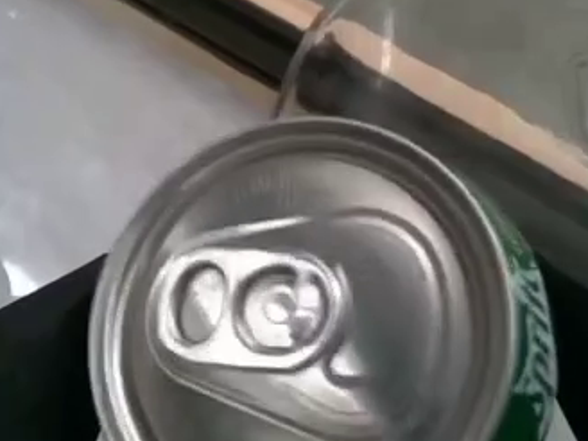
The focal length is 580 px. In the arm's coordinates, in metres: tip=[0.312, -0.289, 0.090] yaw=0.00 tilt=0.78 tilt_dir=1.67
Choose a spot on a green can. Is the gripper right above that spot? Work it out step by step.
Green can: at (303, 327)
Where the gripper would land: (334, 272)
Offset right in the picture ≈ -0.004 m
Offset up in the picture ≈ -0.015 m
Picture right, in the arm's axes = (cos(yaw), sin(yaw)) = (cos(0.00), sin(0.00)) = (1.000, 0.000)
Picture up, in the arm's axes = (-sin(yaw), cos(yaw)) = (0.000, 1.000)
Move = offset right × picture right + offset up × picture up = -0.004 × (1.000, 0.000) + (-0.015) × (0.000, 1.000) = (-0.004, -0.015) m
Goal = tip + move = (0.312, -0.289) + (-0.004, -0.015) = (0.308, -0.304) m
Length of the move = √((-0.004)² + (-0.015)²) = 0.016 m
Lined up (within 0.02 m)? 0.016 < 0.02, so yes
